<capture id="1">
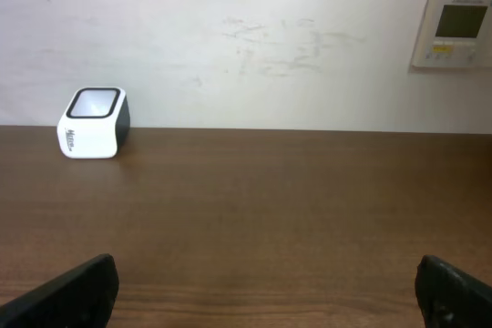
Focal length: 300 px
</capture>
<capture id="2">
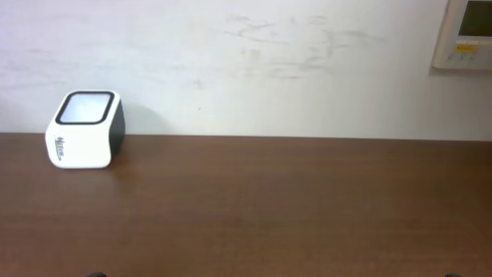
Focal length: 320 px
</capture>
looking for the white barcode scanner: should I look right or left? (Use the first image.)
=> left
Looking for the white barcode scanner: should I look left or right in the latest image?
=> left
